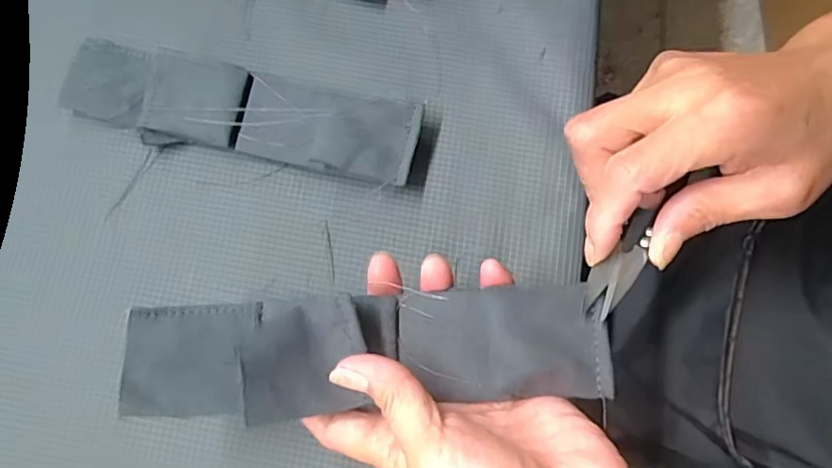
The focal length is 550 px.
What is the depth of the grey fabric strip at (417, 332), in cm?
21.8
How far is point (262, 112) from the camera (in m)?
0.278
